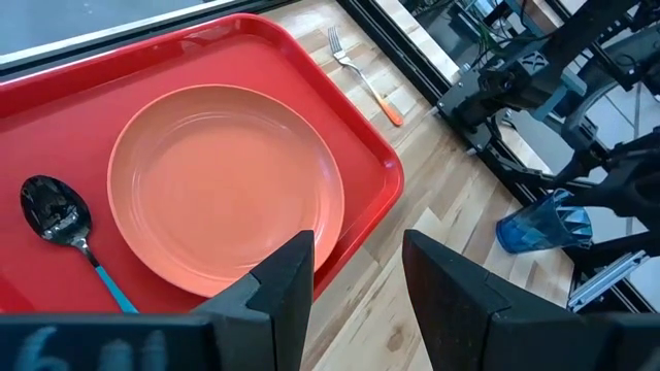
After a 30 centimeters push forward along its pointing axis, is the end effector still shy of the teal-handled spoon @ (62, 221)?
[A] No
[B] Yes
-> A
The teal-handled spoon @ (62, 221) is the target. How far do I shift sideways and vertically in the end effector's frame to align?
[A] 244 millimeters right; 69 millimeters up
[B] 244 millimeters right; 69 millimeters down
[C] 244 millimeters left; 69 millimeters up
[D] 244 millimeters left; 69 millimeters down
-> D
